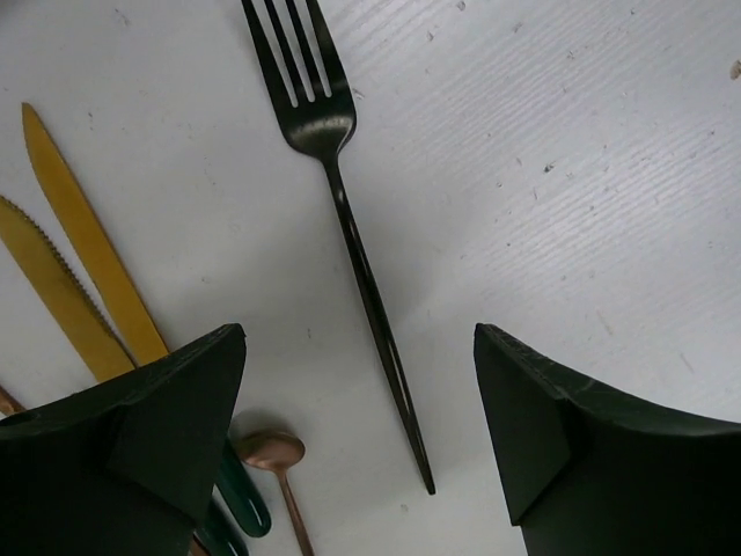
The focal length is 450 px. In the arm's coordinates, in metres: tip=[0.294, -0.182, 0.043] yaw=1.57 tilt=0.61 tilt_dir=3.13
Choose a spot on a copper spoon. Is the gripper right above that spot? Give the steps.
Copper spoon: pixel (269, 451)
Where the gripper would land: (358, 304)
Gap right in the image ~ -0.039 m
Gap up in the image ~ -0.064 m
Image right, in the arm's axes = (cos(yaw), sin(yaw)) = (cos(1.57), sin(1.57)) = (0.001, 1.000)
Image up, in the arm's axes = (-sin(yaw), cos(yaw)) = (-1.000, 0.001)
Move = gap right * image right + gap up * image up = -0.039 * (0.001, 1.000) + (-0.064) * (-1.000, 0.001) = (0.064, -0.039) m
New position = tip + move = (0.294, -0.182) + (0.064, -0.039) = (0.358, -0.221) m
Length of the move = sqrt(0.064**2 + (-0.039)**2) = 0.075 m
Lined up (within 0.02 m)? 0.075 >= 0.02, so no
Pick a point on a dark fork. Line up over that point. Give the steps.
Dark fork: pixel (317, 126)
Where the gripper would land: (358, 304)
Gap right in the image ~ -0.013 m
Gap up in the image ~ 0.066 m
Image right, in the arm's axes = (cos(yaw), sin(yaw)) = (cos(1.57), sin(1.57)) = (0.001, 1.000)
Image up, in the arm's axes = (-sin(yaw), cos(yaw)) = (-1.000, 0.001)
Move = gap right * image right + gap up * image up = -0.013 * (0.001, 1.000) + 0.066 * (-1.000, 0.001) = (-0.066, -0.013) m
New position = tip + move = (0.294, -0.182) + (-0.066, -0.013) = (0.228, -0.195) m
Length of the move = sqrt((-0.066)**2 + (-0.013)**2) = 0.067 m
Lined up to begin with (within 0.02 m)? 0.067 >= 0.02, so no
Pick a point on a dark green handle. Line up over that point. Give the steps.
Dark green handle: pixel (235, 485)
Where the gripper would land: (358, 304)
Gap right in the image ~ -0.055 m
Gap up in the image ~ -0.082 m
Image right, in the arm's axes = (cos(yaw), sin(yaw)) = (cos(1.57), sin(1.57)) = (0.001, 1.000)
Image up, in the arm's axes = (-sin(yaw), cos(yaw)) = (-1.000, 0.001)
Move = gap right * image right + gap up * image up = -0.055 * (0.001, 1.000) + (-0.082) * (-1.000, 0.001) = (0.082, -0.055) m
New position = tip + move = (0.294, -0.182) + (0.082, -0.055) = (0.376, -0.237) m
Length of the move = sqrt(0.082**2 + (-0.055)**2) = 0.099 m
Lined up to begin with (within 0.02 m)? 0.099 >= 0.02, so no
